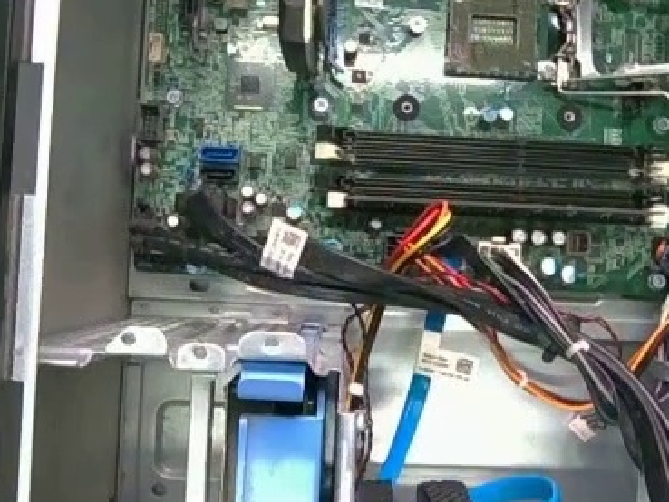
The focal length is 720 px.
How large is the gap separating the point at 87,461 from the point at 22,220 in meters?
0.146

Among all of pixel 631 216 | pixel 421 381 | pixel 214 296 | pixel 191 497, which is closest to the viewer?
pixel 191 497

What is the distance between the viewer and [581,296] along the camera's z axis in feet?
1.084

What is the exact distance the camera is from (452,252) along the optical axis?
11.14 inches

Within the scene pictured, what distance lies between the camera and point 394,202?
31.0 cm

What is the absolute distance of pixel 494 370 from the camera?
1.112ft

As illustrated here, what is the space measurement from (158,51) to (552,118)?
180 millimetres

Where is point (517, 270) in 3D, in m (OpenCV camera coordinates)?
(0.072, 0.008, 0.280)

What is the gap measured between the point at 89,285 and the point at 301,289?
0.078 m

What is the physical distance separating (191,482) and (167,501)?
0.165 meters

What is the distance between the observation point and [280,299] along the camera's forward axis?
33.1 cm

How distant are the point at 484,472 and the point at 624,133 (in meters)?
0.170

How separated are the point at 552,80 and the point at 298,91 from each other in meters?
0.116

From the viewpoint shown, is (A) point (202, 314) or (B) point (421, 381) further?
(A) point (202, 314)

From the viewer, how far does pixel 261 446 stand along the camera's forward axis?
0.184 metres

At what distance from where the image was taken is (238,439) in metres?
0.185

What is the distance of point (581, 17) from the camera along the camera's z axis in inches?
12.54

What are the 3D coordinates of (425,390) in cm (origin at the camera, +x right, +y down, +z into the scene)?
(3.6, 5.5, 28.6)

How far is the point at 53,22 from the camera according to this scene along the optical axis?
175mm

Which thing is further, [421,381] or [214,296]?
[214,296]

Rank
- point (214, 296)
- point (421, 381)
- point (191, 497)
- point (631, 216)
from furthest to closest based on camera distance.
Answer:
point (214, 296) → point (631, 216) → point (421, 381) → point (191, 497)

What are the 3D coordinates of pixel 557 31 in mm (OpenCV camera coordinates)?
(103, -101, 325)

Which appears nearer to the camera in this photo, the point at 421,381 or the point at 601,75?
the point at 421,381
